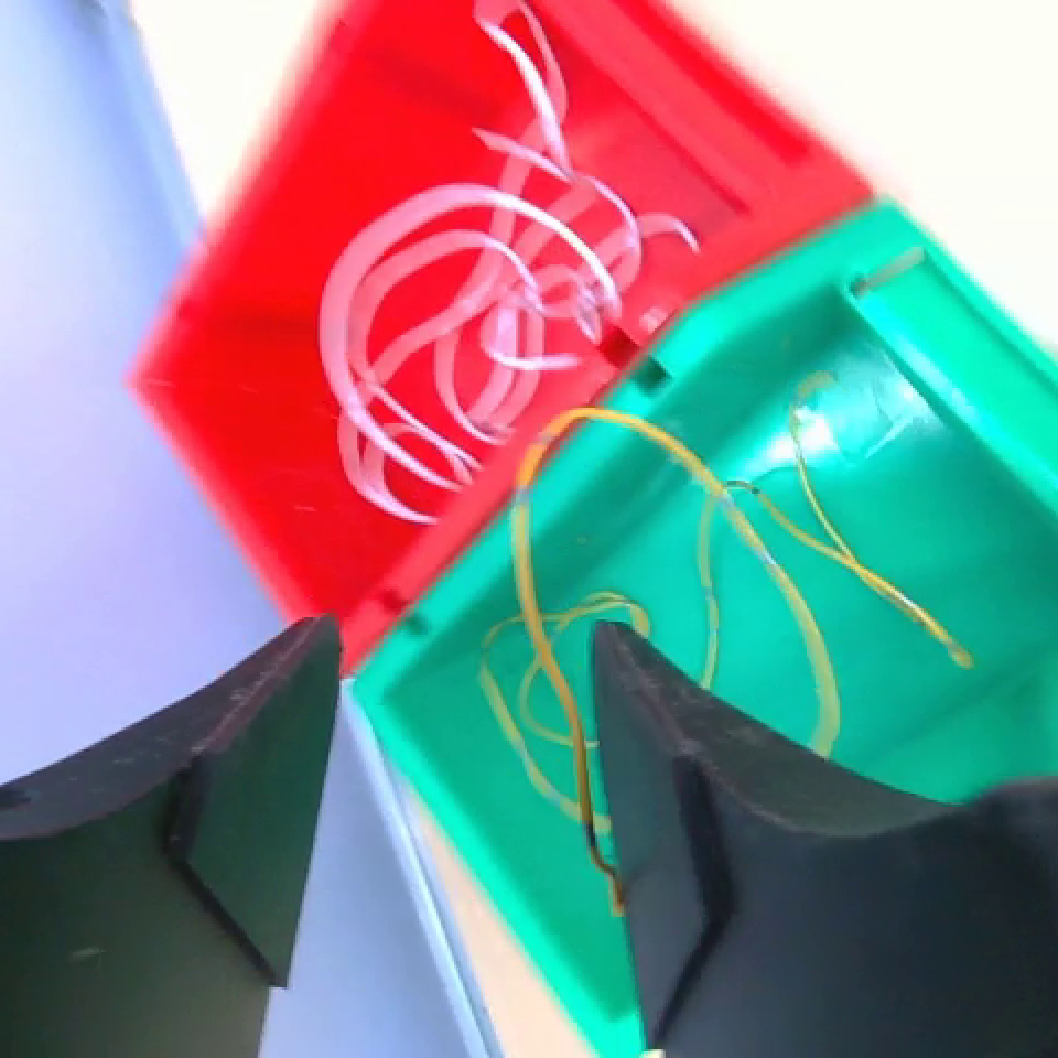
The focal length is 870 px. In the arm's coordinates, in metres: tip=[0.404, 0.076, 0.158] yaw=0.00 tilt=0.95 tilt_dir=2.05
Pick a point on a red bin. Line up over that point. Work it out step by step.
Red bin: at (272, 375)
Where the gripper would land: (706, 564)
Offset right in the image ≈ -0.129 m
Offset up in the image ≈ 0.059 m
Image right, in the arm's axes = (cos(yaw), sin(yaw)) = (cos(0.00), sin(0.00)) = (1.000, 0.000)
Image up, in the arm's axes = (-sin(yaw), cos(yaw)) = (0.000, 1.000)
Move = offset right × image right + offset up × image up = -0.129 × (1.000, 0.000) + 0.059 × (0.000, 1.000) = (-0.129, 0.059) m
Goal = tip + move = (0.404, 0.076) + (-0.129, 0.059) = (0.275, 0.135) m
Distance to move = √((-0.129)² + 0.059²) = 0.142 m
Already lined up (within 0.02 m)? 0.142 ≥ 0.02, so no
